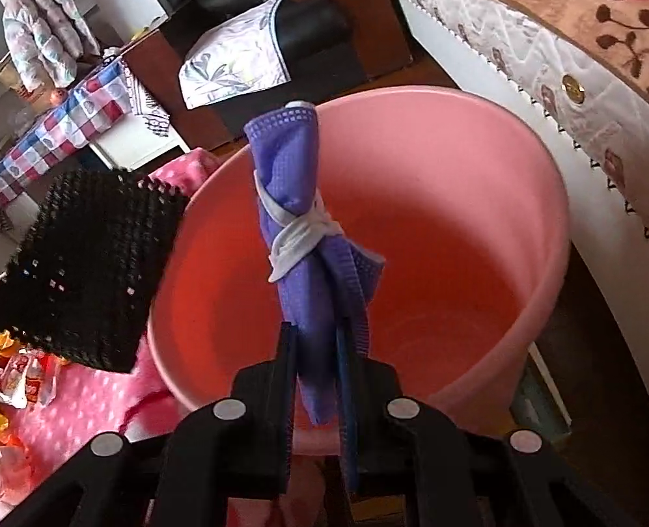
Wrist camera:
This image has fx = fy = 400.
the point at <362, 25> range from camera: 113.9 cm
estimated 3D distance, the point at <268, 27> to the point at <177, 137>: 60.6 cm
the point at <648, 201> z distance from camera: 29.2 cm
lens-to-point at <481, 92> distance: 75.4 cm
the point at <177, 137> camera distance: 147.9 cm
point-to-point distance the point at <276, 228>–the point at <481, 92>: 80.4 cm
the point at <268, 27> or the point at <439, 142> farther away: the point at <268, 27>
